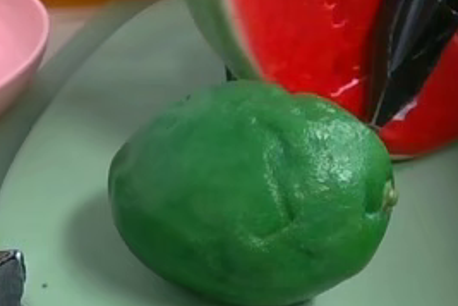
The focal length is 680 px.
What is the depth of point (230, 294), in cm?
15.5
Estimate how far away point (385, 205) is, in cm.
14.9
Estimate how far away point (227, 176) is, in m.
0.14
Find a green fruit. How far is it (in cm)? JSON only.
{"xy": [253, 195], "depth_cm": 14.2}
